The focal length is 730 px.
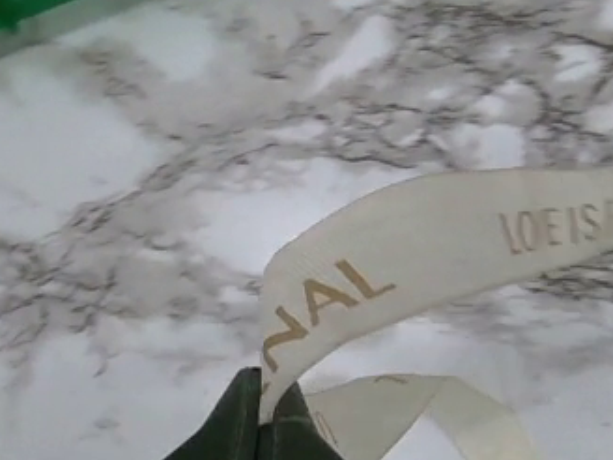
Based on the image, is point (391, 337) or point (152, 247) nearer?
point (391, 337)

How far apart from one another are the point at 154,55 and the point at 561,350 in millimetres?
225

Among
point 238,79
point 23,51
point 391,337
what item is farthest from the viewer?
point 23,51

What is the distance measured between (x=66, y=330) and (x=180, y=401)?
0.069 meters

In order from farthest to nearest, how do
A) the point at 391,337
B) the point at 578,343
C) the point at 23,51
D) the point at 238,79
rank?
the point at 23,51
the point at 238,79
the point at 391,337
the point at 578,343

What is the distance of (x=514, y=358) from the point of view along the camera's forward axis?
29.9 cm

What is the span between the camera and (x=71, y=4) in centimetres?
36.2

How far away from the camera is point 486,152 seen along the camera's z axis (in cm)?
30.6

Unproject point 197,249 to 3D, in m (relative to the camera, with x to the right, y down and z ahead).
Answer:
(-0.051, 0.009, 0.339)

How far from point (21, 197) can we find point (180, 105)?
9.6 centimetres

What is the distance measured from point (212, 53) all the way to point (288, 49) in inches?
1.44

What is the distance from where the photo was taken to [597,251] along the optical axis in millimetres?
288

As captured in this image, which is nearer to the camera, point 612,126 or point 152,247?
point 612,126

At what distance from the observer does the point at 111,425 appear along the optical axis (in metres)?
0.348

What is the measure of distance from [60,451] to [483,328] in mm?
215

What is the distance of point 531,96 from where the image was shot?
302mm

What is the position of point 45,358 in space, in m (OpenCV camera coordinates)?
(-0.130, 0.064, 0.359)

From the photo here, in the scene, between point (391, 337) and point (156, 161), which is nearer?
point (391, 337)

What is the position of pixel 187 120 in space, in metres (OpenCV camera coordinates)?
(-0.055, -0.050, 0.343)

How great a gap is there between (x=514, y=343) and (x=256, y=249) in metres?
0.119

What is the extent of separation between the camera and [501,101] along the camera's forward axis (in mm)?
305

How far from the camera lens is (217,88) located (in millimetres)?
340

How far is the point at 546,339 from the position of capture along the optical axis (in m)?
0.296
